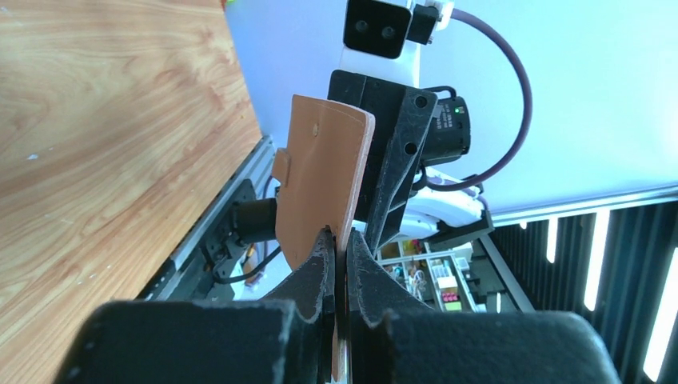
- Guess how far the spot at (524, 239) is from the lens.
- Approx. 186.0 inches
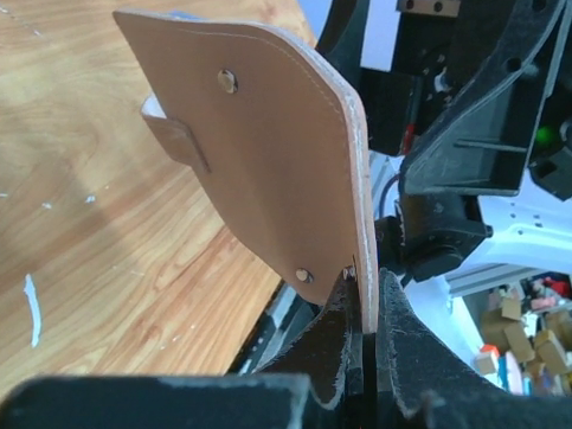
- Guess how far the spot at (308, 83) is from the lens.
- Approx. 4.7 inches
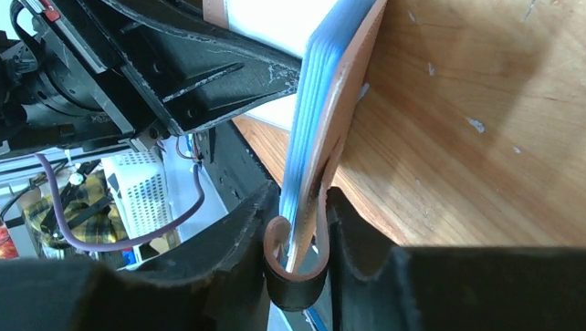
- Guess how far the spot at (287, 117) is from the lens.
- Approx. 8.4 inches
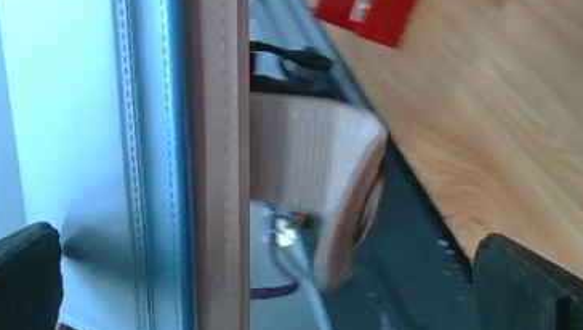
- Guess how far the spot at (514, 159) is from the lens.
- Approx. 14.0 inches
